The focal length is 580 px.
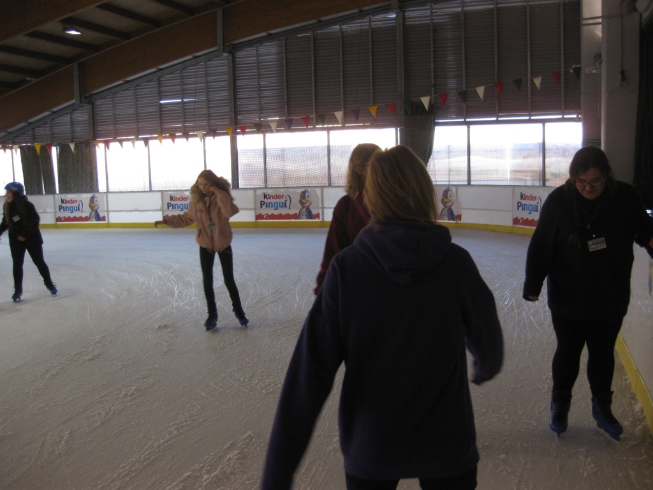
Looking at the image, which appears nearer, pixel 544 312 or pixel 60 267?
pixel 544 312

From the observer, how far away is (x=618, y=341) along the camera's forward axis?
3998 millimetres

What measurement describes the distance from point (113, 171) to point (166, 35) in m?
4.42

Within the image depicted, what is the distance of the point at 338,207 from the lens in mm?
2631

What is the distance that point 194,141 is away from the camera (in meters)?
16.4

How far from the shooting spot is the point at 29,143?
17922 mm

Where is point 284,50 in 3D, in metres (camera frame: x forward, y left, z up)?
(15.21, 1.12, 5.15)

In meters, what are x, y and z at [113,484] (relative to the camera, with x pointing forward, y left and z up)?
(2.33, 0.86, -0.97)

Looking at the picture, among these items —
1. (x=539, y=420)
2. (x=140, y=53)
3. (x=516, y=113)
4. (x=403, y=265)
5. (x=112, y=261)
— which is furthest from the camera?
(x=140, y=53)

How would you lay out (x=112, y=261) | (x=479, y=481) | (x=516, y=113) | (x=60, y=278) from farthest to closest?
(x=516, y=113), (x=112, y=261), (x=60, y=278), (x=479, y=481)

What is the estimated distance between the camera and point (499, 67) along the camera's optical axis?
13.5 meters

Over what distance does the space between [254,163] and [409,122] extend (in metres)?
4.52

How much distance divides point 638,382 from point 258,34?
13674 mm

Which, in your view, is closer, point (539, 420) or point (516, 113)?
point (539, 420)

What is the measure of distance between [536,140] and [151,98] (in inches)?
421

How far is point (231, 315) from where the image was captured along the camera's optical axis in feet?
17.1

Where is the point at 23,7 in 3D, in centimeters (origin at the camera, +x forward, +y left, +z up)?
(1063, 560, 438)

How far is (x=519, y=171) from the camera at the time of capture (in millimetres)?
13961

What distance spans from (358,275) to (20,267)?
235 inches

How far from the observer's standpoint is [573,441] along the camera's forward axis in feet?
8.49

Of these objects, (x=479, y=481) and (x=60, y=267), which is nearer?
(x=479, y=481)

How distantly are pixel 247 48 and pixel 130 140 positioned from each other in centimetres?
447

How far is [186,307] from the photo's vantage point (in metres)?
5.56
